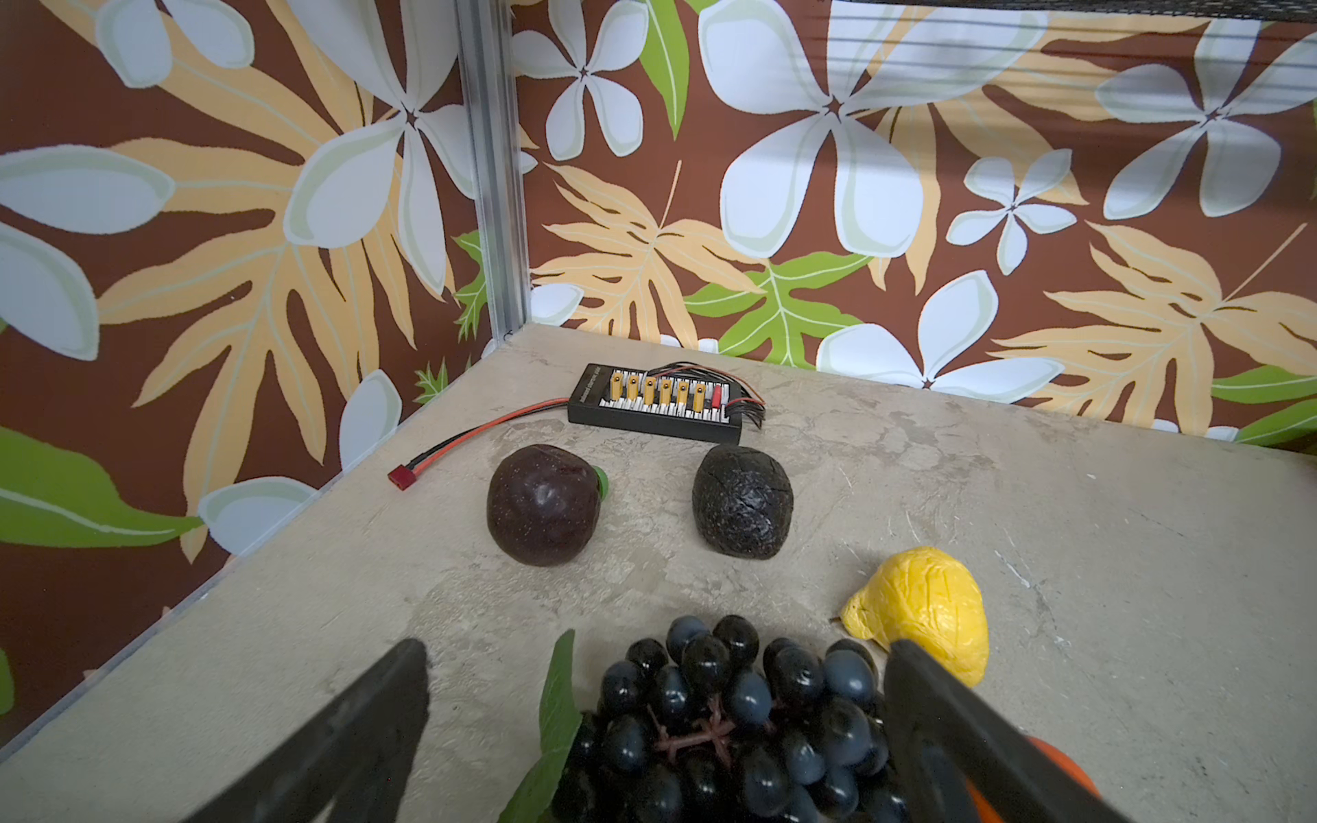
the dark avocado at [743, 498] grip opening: 0.055 metres
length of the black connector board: 0.136 metres
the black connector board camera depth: 0.377 metres
